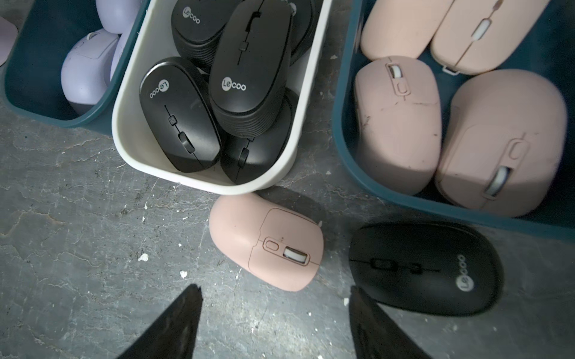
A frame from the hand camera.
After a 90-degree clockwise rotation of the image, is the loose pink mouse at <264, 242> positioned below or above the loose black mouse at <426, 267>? Above
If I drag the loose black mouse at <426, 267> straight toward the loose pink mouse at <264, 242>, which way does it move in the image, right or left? Left
